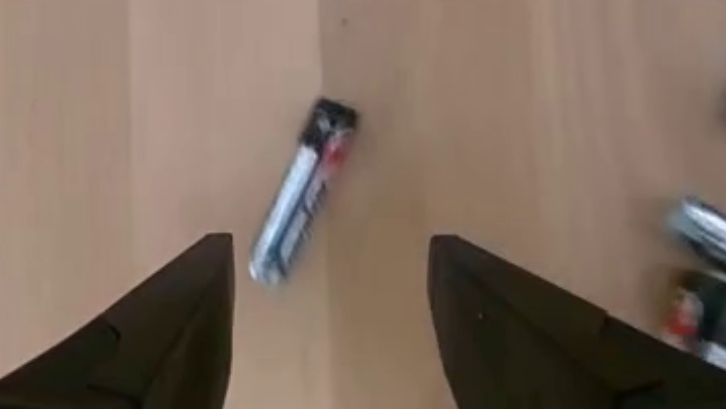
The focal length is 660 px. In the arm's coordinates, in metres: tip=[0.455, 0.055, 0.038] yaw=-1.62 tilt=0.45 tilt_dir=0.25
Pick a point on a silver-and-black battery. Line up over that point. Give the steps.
Silver-and-black battery: pixel (332, 118)
Where the gripper would land: (357, 245)
Gap right in the image ~ -0.005 m
Gap up in the image ~ 0.030 m
Image right, in the arm's axes = (cos(yaw), sin(yaw)) = (cos(-1.62), sin(-1.62)) = (-0.049, -0.999)
Image up, in the arm's axes = (-sin(yaw), cos(yaw)) = (0.999, -0.049)
Move = gap right * image right + gap up * image up = -0.005 * (-0.049, -0.999) + 0.030 * (0.999, -0.049) = (0.030, 0.004) m
New position = tip + move = (0.455, 0.055) + (0.030, 0.004) = (0.485, 0.059) m
Distance to move = sqrt(0.030**2 + 0.004**2) = 0.030 m
Already lined up (within 0.02 m)? 0.030 >= 0.02, so no
